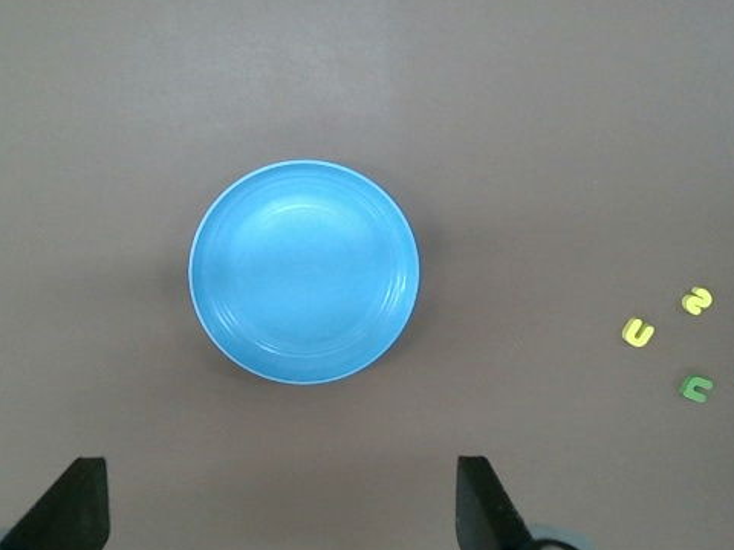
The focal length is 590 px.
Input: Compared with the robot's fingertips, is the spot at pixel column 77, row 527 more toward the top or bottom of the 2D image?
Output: Bottom.
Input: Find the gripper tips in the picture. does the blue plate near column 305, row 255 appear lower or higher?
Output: Higher.
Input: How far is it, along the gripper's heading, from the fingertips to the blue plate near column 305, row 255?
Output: 36.5 centimetres.
